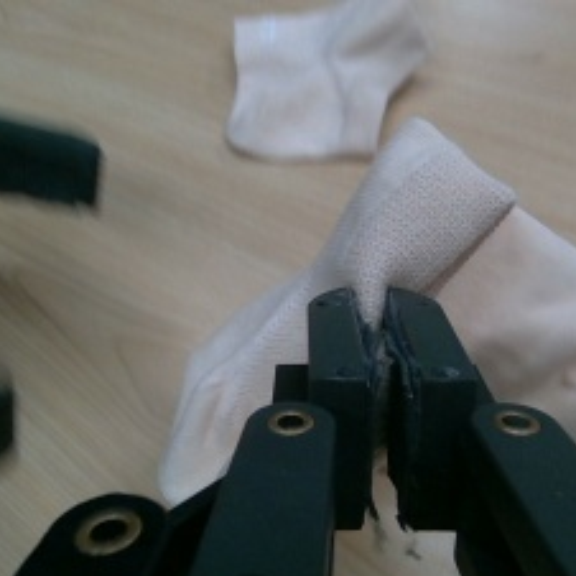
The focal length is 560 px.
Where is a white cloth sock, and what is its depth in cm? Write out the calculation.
Location: (327, 57)
Edge pixels: (238, 80), (403, 80)
Size in the image = 403 - 238 = 165 px
Actual size ≈ 7.7 cm
Depth = focal length * actual size / size in the image = 560 * 7.7 / 165 = 26.1 cm
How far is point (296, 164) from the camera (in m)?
0.234
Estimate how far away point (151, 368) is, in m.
0.182
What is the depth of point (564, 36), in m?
0.271
